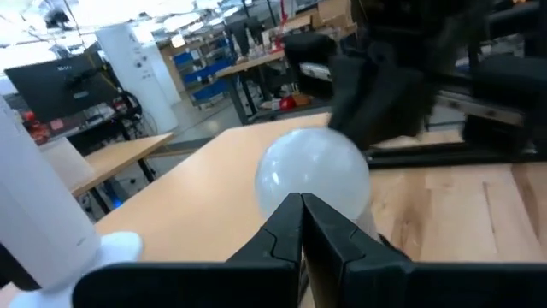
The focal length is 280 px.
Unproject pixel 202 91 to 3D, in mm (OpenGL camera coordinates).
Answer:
(-1489, 1316, -5640)

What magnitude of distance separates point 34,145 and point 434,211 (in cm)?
79.0

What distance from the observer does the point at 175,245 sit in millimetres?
638

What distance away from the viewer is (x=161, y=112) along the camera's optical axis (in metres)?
5.281

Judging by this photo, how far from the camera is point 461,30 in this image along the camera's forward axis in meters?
0.199

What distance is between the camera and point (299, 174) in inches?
5.19

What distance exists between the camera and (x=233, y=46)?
10.099 ft

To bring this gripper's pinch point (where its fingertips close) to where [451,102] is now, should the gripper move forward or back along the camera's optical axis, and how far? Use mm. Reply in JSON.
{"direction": "forward", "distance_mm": 68}

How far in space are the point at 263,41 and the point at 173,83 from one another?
3.595m

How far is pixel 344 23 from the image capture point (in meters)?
2.290

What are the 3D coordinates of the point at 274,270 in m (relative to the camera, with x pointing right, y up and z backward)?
(0.000, -0.014, -0.034)

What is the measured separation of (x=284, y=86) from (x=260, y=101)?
1.487ft

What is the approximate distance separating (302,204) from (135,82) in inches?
221.70

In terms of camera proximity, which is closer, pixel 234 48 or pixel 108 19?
pixel 234 48

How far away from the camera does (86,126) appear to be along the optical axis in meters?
2.141

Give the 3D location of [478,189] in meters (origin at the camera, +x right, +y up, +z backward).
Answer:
(0.359, -0.059, -0.487)

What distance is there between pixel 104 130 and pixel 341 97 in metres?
2.564

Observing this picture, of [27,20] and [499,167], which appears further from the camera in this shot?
[27,20]

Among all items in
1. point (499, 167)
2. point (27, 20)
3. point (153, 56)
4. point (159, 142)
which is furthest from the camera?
point (153, 56)

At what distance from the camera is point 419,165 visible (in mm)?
604

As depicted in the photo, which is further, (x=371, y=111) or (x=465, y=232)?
(x=465, y=232)

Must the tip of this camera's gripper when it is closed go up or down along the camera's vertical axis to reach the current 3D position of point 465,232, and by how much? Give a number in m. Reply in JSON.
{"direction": "down", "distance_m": 0.096}

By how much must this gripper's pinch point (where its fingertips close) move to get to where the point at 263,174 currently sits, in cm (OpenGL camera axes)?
(-1.6, 1.0, -2.9)

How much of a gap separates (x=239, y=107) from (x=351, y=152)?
10.153 ft

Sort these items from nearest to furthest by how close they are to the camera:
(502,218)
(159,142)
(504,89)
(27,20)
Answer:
(504,89) → (502,218) → (159,142) → (27,20)

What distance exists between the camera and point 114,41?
4623 millimetres

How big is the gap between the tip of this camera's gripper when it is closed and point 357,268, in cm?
5.6
